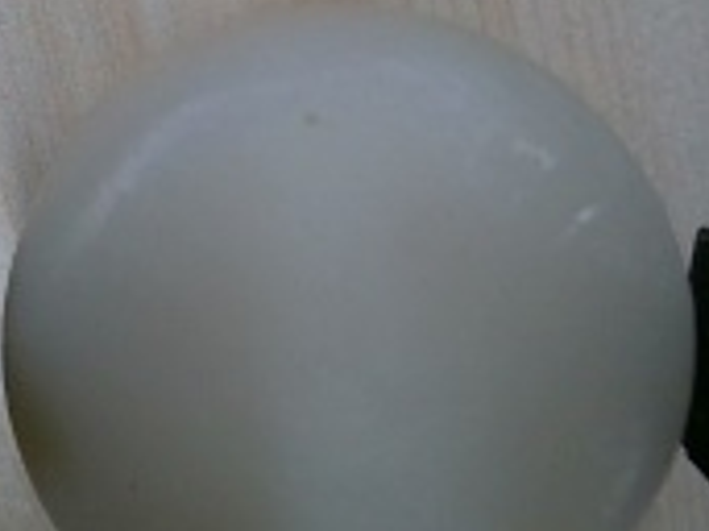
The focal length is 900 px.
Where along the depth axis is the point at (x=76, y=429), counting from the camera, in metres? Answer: Close to 0.083 metres.
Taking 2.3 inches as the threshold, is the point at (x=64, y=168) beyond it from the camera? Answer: yes
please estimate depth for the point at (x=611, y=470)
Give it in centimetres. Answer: Looks like 8.8 centimetres.
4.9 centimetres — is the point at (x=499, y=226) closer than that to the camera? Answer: no
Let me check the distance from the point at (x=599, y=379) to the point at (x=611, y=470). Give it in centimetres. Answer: Roughly 0.9 centimetres in a straight line.
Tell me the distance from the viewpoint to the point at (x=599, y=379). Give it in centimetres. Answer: It's roughly 8.6 centimetres from the lens.
